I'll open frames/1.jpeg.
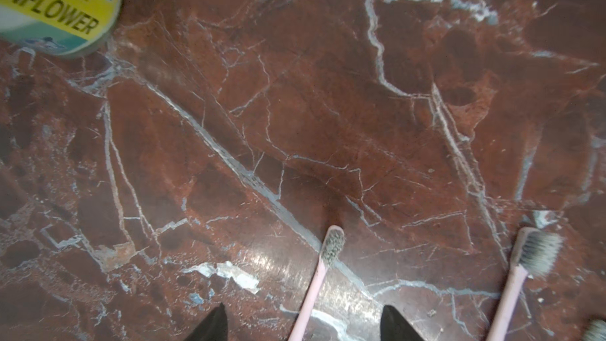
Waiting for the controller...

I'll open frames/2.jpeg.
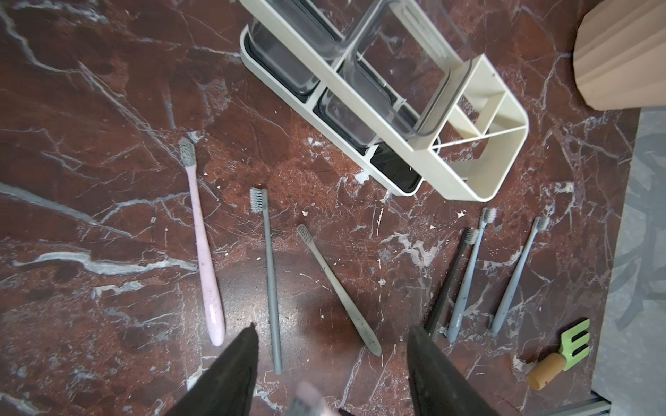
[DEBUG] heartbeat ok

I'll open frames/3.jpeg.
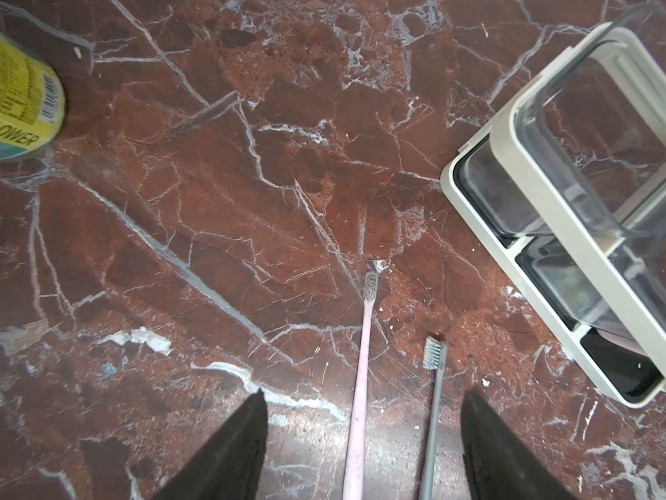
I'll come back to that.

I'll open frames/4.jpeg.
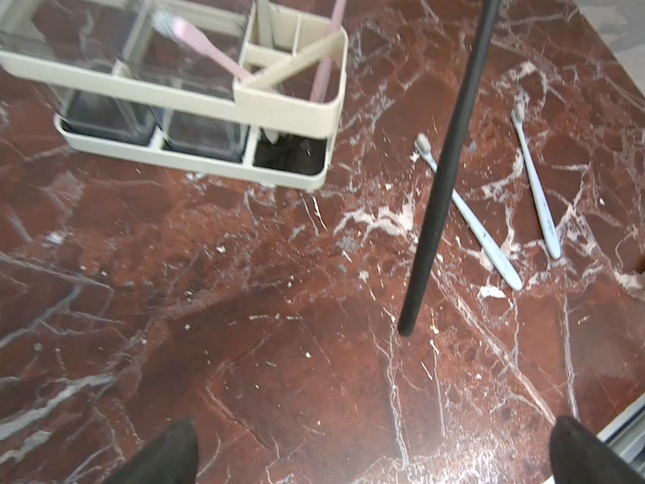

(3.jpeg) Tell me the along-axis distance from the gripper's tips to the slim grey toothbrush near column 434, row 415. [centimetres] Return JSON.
{"answer_cm": 7.6}
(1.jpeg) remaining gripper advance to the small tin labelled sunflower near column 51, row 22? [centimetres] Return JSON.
{"answer_cm": 7.4}
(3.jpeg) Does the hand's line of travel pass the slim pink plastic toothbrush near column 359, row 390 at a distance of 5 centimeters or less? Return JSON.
{"answer": false}
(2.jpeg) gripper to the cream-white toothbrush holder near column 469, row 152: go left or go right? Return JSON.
{"answer": "right"}
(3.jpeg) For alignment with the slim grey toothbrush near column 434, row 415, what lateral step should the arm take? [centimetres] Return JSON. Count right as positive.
{"right_cm": 5.6}
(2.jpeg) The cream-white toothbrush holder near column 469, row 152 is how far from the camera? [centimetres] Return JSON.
{"answer_cm": 31.8}
